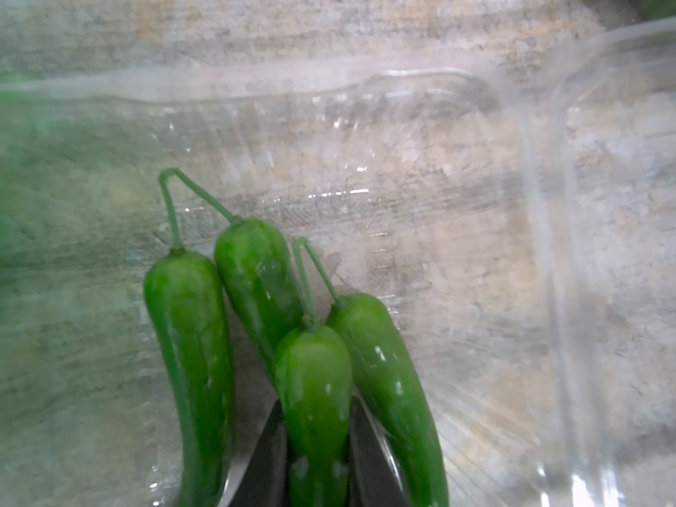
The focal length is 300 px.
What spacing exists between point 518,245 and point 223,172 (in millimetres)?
122

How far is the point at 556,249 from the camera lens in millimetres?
129

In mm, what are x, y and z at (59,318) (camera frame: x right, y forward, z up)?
(-100, 101, -22)

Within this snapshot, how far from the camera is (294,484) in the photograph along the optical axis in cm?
7.0

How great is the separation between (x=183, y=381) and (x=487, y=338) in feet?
0.365

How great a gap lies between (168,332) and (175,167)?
0.197ft

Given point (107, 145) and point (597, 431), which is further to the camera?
point (597, 431)

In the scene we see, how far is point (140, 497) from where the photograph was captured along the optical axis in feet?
0.335

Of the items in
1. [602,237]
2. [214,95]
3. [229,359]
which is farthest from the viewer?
[602,237]

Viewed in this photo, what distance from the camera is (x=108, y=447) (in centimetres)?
10.1

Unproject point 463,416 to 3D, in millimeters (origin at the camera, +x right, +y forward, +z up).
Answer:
(48, 120, -59)

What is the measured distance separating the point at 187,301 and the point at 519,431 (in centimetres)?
13.2

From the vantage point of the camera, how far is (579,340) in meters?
0.129

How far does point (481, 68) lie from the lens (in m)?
0.129

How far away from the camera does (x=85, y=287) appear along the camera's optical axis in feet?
0.336

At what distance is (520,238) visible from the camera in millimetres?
127

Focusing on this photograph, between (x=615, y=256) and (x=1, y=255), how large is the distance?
0.785 feet

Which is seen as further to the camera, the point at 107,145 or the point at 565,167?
the point at 565,167

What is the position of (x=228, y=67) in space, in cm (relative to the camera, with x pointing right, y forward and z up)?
(-4.4, 11.4, 6.9)

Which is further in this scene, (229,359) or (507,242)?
(507,242)

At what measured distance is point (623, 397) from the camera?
13.0cm

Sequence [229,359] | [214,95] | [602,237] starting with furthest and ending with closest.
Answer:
1. [602,237]
2. [214,95]
3. [229,359]
